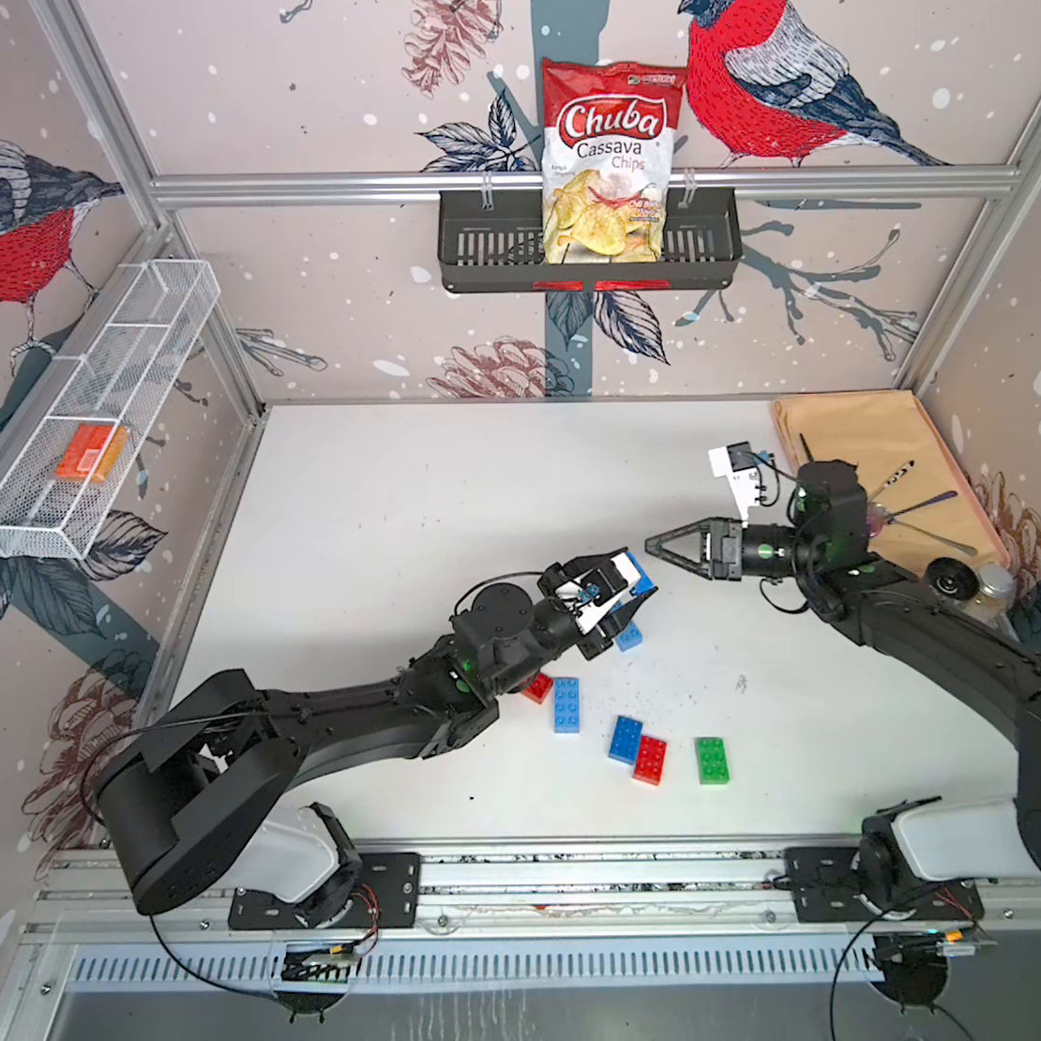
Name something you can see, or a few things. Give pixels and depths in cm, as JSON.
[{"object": "blue small lego brick", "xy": [626, 733], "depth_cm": 84.1}, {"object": "white wire basket", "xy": [47, 483], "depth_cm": 71.9}, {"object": "black lid shaker", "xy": [949, 576], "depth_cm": 86.8}, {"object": "silver lid shaker", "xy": [996, 581], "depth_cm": 86.8}, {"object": "chuba cassava chips bag", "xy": [608, 128], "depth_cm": 86.6}, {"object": "green lego brick", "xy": [712, 767], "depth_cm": 81.5}]
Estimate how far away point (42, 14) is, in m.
0.768
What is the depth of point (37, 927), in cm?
74.5
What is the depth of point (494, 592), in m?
0.629
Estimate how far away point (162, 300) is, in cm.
93.3
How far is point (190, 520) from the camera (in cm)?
111.6
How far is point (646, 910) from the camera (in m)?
0.736
